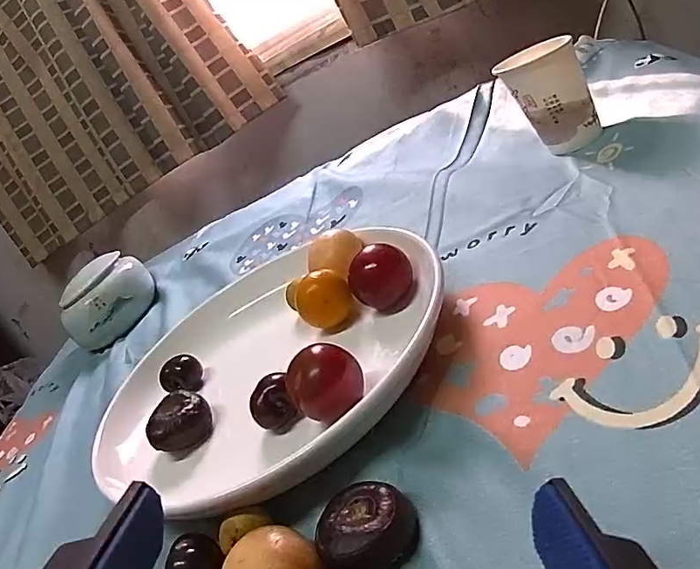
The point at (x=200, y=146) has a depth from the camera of 110 centimeters.
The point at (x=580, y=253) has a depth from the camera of 28 centimeters.
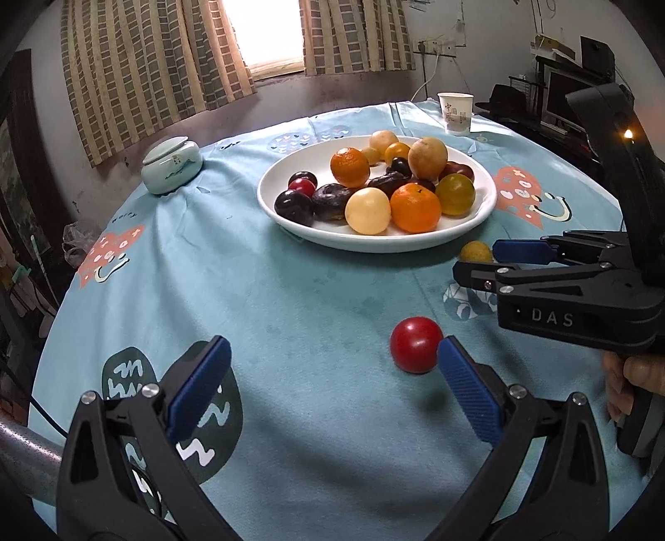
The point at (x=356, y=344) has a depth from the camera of 16 centimeters.
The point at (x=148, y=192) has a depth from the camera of 43 centimeters.
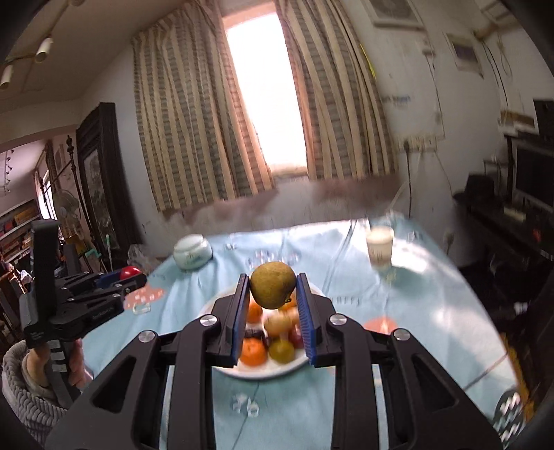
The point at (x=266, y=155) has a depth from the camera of 116 centimeters.
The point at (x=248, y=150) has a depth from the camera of 109 centimeters.
